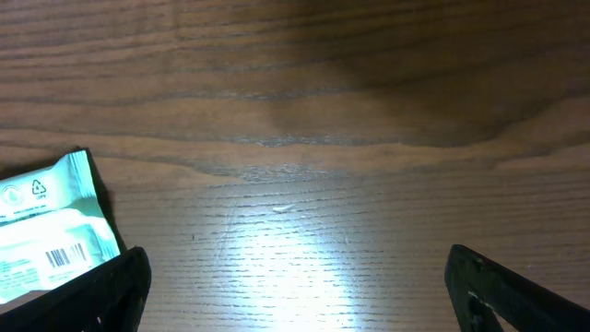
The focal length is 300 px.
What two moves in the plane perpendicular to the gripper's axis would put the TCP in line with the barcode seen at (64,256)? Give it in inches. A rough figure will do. 6 in left; 2 in down
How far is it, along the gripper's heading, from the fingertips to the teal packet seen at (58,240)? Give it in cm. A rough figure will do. About 7 cm
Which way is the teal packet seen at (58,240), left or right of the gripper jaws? Left
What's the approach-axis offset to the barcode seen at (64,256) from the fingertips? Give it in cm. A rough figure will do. About 7 cm
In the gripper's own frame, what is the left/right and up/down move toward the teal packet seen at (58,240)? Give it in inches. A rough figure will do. 6 in left; 2 in down
